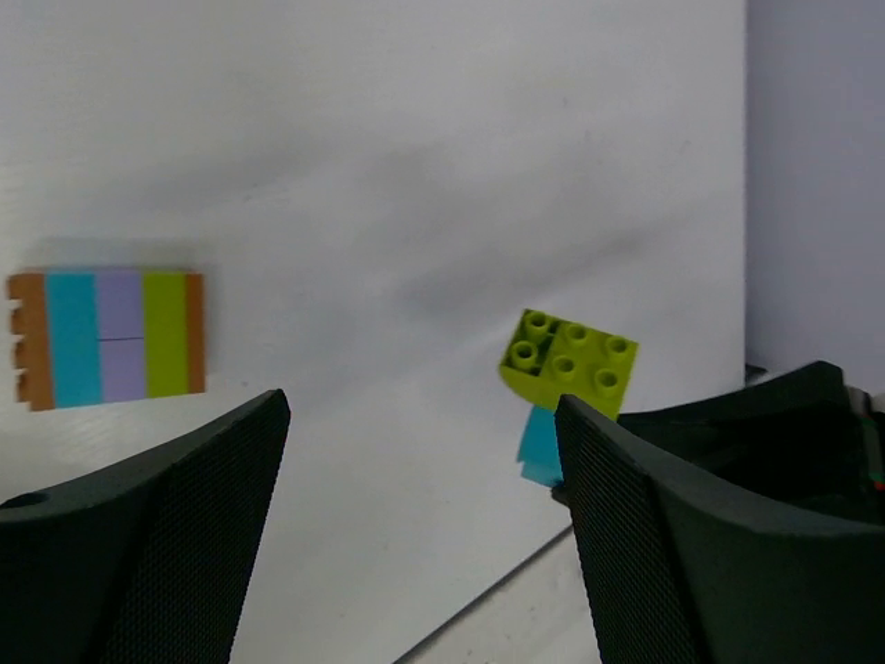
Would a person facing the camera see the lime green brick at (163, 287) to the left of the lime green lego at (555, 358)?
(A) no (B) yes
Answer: A
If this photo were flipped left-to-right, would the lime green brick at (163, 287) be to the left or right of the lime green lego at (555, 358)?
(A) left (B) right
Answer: B
